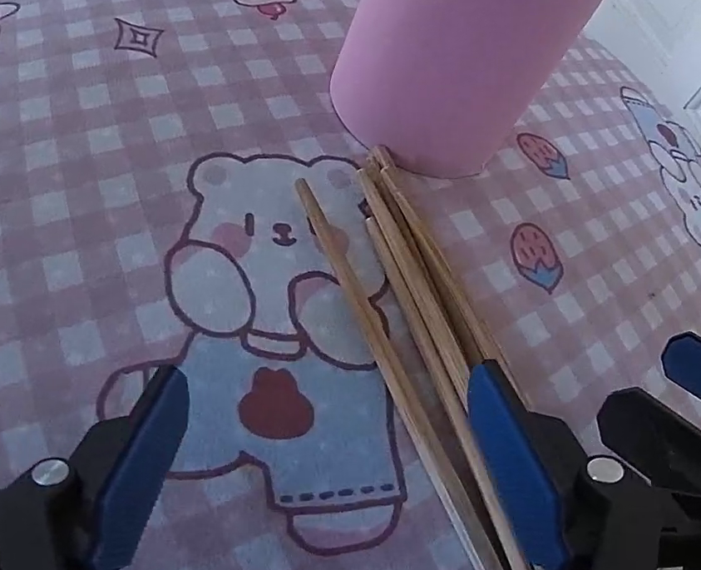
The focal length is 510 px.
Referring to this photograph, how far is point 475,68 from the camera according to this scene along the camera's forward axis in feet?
0.518

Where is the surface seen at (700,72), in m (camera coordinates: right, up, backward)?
(0.404, 0.229, -0.448)

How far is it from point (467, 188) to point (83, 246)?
14.9 centimetres

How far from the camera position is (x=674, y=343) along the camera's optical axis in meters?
0.148

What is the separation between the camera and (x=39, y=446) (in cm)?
11.2

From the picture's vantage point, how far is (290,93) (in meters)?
0.201

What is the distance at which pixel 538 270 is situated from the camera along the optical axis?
0.650 ft

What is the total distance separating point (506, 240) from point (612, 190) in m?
0.094

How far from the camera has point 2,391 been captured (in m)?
0.114

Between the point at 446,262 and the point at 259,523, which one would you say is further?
the point at 446,262

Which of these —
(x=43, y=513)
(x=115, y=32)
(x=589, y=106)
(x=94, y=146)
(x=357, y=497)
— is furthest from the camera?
(x=589, y=106)

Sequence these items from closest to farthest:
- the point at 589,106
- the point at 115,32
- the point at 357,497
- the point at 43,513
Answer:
1. the point at 43,513
2. the point at 357,497
3. the point at 115,32
4. the point at 589,106

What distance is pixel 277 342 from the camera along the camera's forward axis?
150 millimetres

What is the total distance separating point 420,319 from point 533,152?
0.124m

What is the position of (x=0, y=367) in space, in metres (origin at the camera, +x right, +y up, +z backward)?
(-0.096, -0.025, -0.117)

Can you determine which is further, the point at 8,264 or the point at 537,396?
the point at 537,396

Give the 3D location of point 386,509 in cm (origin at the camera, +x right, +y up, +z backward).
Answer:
(1.0, -6.4, -13.5)

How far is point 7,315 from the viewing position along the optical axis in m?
0.124

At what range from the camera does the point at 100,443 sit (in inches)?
3.31

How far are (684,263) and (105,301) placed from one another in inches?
10.81

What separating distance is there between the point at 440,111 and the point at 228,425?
5.01 inches

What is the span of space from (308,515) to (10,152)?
153 millimetres
